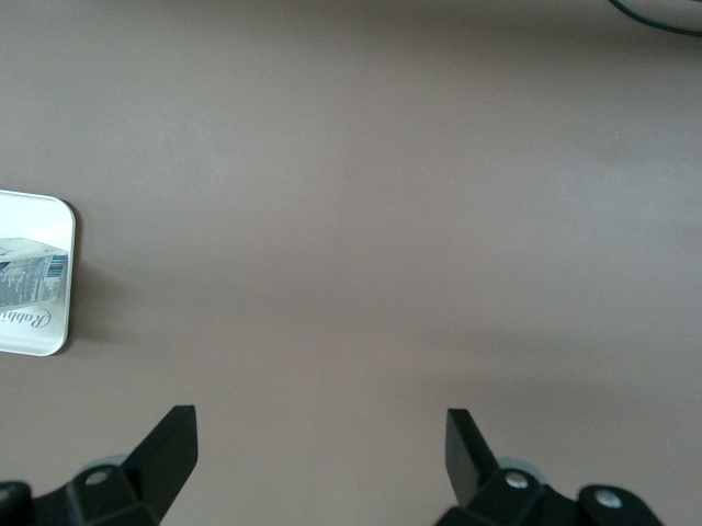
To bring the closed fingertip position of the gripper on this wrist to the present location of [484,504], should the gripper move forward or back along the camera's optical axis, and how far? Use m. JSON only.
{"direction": "back", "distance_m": 0.068}

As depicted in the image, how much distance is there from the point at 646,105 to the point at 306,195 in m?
0.460

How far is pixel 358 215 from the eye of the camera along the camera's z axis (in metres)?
0.567

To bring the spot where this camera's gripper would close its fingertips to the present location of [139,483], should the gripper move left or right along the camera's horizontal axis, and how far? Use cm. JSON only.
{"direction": "left", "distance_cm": 4.7}

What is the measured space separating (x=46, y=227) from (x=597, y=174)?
740mm

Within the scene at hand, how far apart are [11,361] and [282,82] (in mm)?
542

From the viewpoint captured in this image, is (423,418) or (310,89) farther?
(423,418)

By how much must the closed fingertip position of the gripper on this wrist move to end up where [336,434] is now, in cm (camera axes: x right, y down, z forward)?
(-1.4, 18.0, 43.2)

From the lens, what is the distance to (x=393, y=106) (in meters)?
0.553

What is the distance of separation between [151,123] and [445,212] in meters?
0.408

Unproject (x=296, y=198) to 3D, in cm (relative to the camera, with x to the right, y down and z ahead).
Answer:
(-7.6, -8.8, 56.6)

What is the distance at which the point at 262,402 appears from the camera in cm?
59.4

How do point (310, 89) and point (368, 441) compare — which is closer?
point (310, 89)

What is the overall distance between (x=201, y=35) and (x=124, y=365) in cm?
45.9

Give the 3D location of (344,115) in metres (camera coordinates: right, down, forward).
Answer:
(-0.012, -0.195, 0.555)

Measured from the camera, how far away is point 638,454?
0.591m

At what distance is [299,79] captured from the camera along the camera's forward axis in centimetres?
55.1

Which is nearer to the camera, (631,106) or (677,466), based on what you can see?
(631,106)

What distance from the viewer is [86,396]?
597 mm

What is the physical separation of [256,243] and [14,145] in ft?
1.147

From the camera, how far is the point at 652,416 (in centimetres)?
58.6

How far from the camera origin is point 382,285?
575mm

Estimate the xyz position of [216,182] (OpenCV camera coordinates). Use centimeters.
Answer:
(-18.3, -11.0, 56.6)

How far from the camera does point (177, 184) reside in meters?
0.567

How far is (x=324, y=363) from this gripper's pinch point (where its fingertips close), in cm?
43.1
